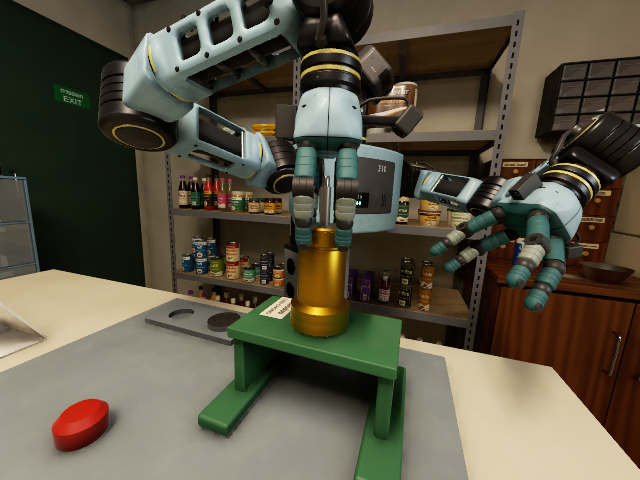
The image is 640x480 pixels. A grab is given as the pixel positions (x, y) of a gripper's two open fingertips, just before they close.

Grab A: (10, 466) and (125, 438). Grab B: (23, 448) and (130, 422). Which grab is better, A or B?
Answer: B

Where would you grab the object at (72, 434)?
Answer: [[35, 451], [123, 411]]

